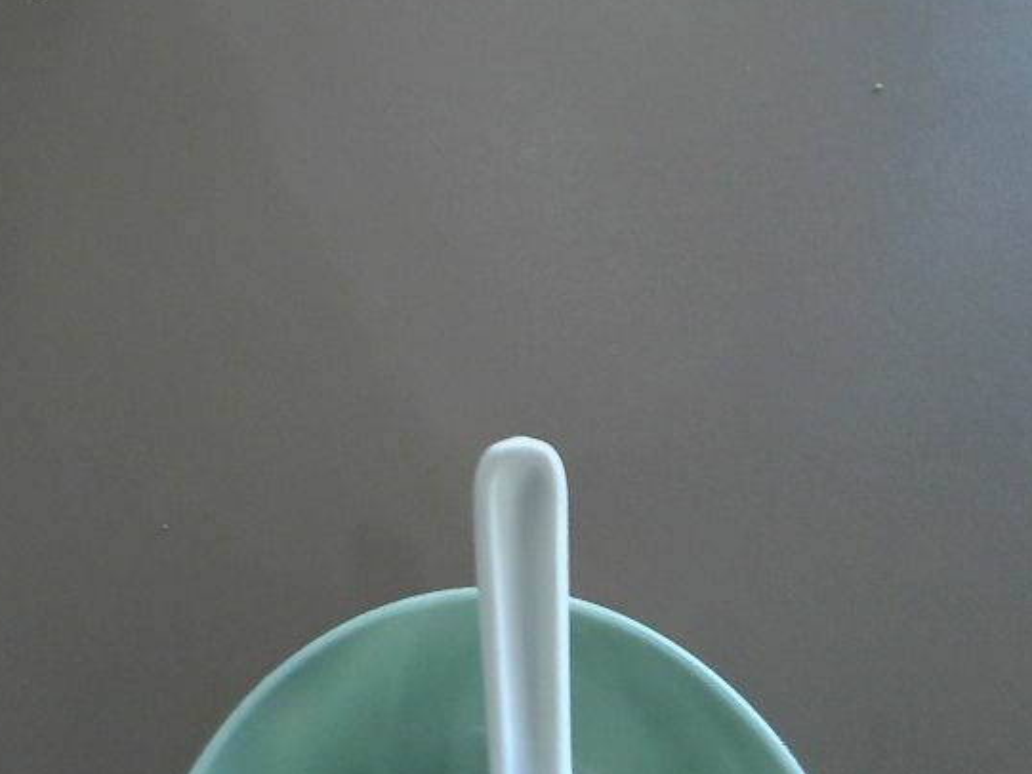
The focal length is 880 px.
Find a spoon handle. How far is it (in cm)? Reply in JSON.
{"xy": [521, 517], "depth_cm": 24.7}
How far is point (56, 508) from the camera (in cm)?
27.9
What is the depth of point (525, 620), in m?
0.183
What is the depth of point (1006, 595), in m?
0.217
